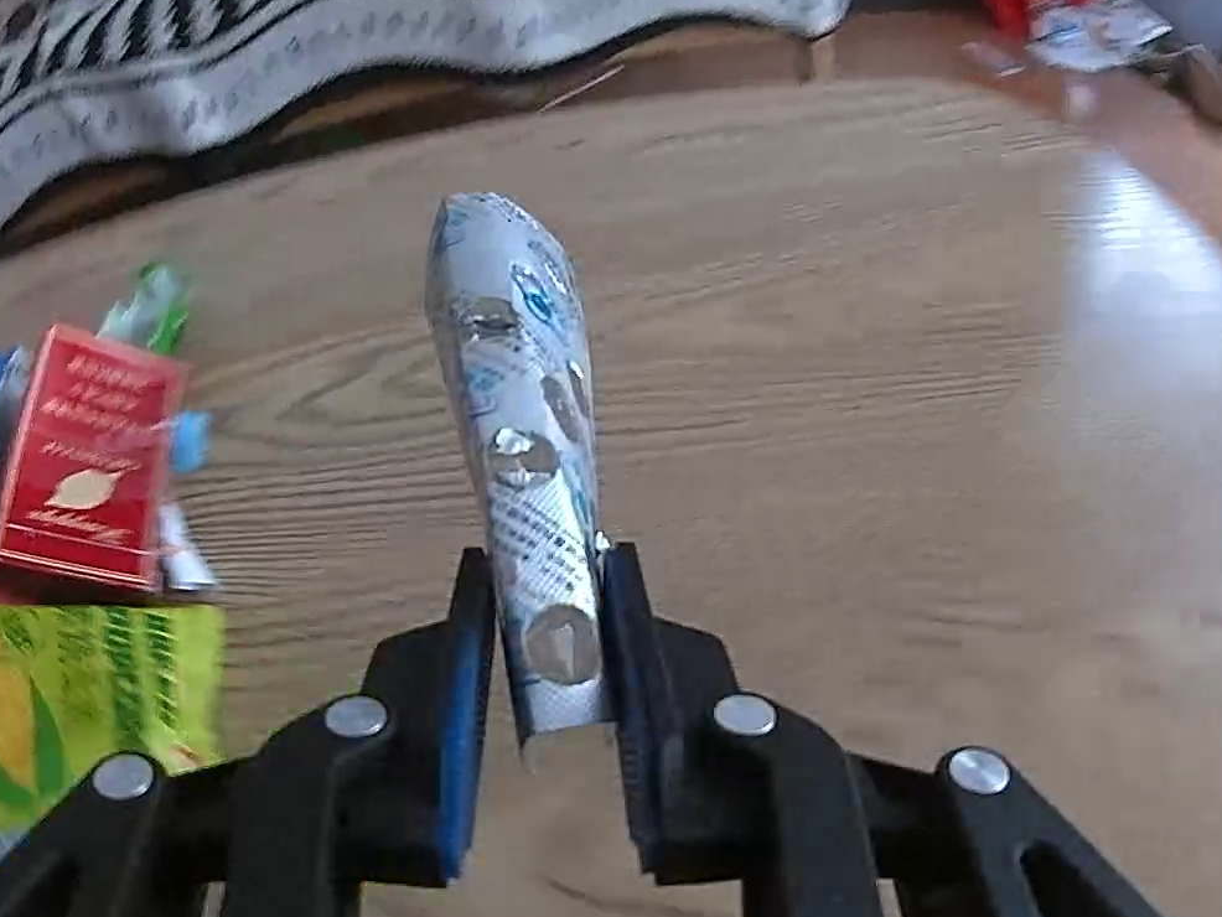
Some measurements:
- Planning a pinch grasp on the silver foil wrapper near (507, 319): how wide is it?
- Roughly 1.9 centimetres.
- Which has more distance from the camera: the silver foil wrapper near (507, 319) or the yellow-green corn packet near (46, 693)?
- That would be the yellow-green corn packet.
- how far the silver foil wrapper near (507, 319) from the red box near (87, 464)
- Around 16.6 centimetres.
